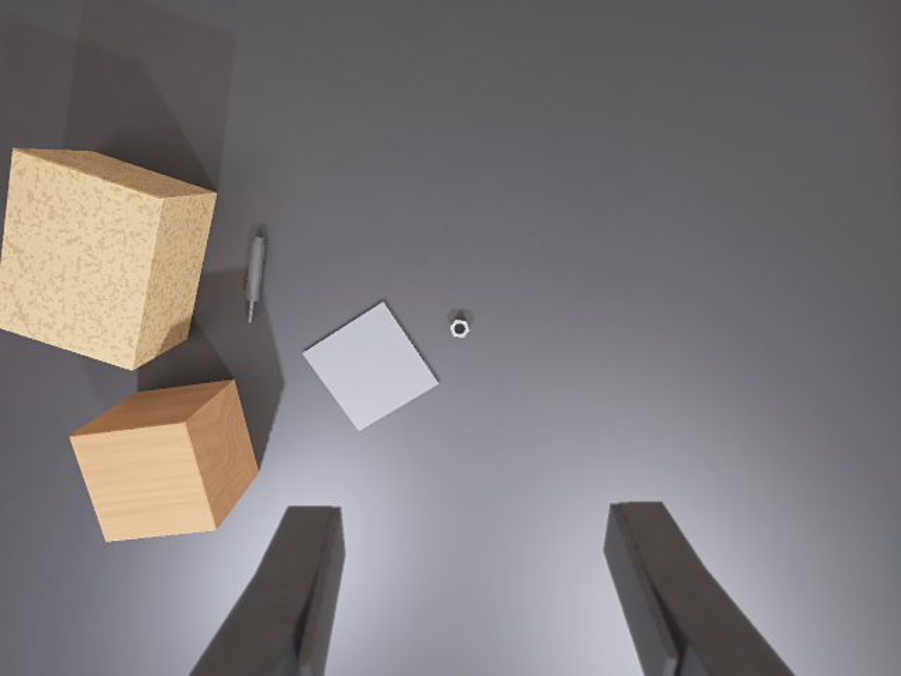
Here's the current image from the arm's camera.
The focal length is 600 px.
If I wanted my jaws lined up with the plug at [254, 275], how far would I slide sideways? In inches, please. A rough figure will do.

left: 4

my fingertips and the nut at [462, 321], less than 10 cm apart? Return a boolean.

False

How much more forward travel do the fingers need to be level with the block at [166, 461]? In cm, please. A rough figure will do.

16

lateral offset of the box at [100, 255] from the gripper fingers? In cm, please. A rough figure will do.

left: 17

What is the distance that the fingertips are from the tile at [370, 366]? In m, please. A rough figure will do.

0.23

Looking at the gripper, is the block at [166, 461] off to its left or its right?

left

